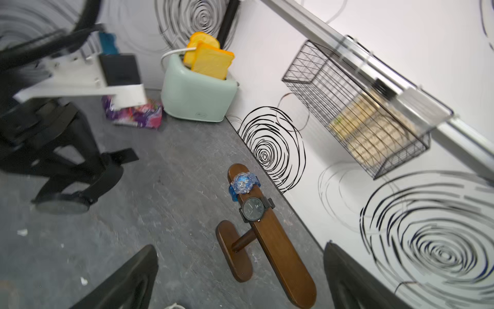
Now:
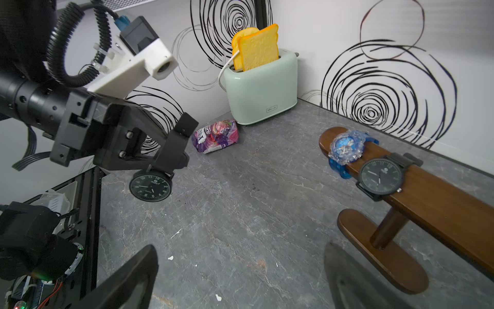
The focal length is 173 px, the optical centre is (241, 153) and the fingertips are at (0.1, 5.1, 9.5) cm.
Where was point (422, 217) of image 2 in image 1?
[263, 238]
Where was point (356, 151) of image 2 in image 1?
[247, 188]
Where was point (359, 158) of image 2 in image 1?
[247, 193]
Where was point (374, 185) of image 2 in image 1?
[248, 213]
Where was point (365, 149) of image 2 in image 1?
[252, 188]
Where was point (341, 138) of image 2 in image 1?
[242, 175]
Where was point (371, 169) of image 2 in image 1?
[250, 202]
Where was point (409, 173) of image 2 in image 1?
[267, 212]
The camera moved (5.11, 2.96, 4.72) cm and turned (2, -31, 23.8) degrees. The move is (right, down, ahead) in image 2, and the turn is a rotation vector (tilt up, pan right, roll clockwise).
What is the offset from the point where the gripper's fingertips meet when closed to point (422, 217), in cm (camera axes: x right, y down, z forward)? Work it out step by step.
In image 1: (263, 238)
Lens distortion: small, but non-square pixels can throw off triangulation
Depth by eye ≈ 16.7 cm
Right of the camera ≈ 17.5 cm
Down from the camera ≈ 5.7 cm
From the fingertips = (right, down, depth) − fingertips = (17.5, 5.7, 16.7) − (0.1, 5.1, 9.5) = (17.4, 0.6, 7.2) cm
Between the fingers? no
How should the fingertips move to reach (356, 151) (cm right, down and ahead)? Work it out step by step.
In image 1: (247, 188)
Lens distortion: small, but non-square pixels can throw off triangulation
Depth by eye ≈ 21.4 cm
Right of the camera = (x − centre x) × depth ÷ focal length = (356 − 241) × 21.4 ÷ 173 = 14.2 cm
Down from the camera = (y − centre y) × depth ÷ focal length = (151 − 153) × 21.4 ÷ 173 = -0.2 cm
From the fingertips = (right, down, depth) − fingertips = (14.2, -0.2, 21.4) − (0.1, 5.1, 9.5) = (14.1, -5.3, 11.9) cm
Between the fingers? no
